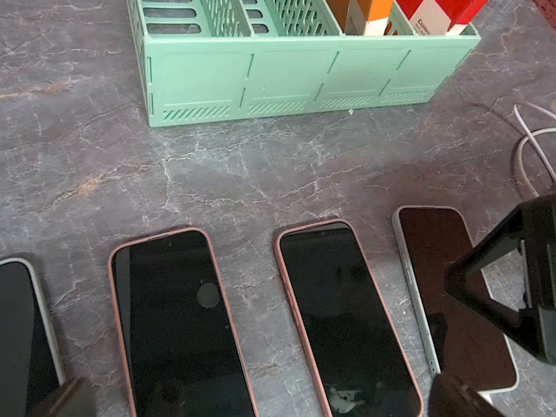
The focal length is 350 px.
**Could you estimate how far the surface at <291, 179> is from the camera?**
Roughly 329 millimetres.

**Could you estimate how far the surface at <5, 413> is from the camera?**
Roughly 194 millimetres.

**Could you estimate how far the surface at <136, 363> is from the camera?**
Roughly 223 millimetres.

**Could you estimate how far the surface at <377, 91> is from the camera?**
Roughly 376 millimetres.

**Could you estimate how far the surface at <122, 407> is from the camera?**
Roughly 220 millimetres.

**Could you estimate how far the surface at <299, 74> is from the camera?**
Roughly 312 millimetres.

